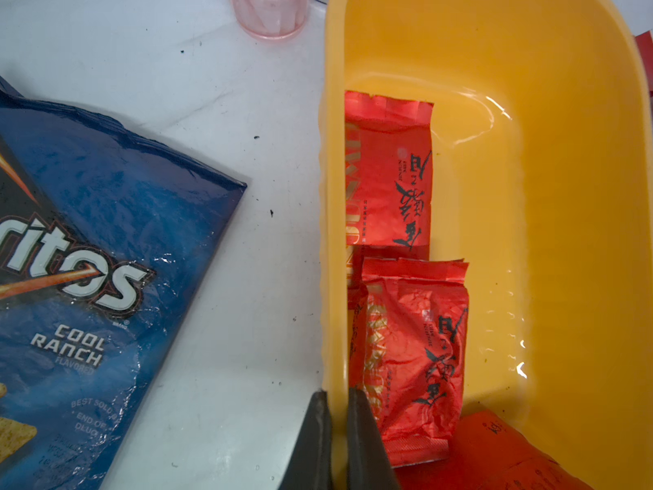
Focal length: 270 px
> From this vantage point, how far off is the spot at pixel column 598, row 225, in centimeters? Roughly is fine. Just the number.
15
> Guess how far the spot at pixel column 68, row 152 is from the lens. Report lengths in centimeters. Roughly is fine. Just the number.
16
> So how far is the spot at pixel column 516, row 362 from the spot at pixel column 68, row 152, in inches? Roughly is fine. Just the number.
12
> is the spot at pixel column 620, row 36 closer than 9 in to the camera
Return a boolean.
True
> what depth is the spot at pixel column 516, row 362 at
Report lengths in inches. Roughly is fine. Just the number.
7
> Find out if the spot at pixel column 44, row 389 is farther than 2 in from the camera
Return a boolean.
True
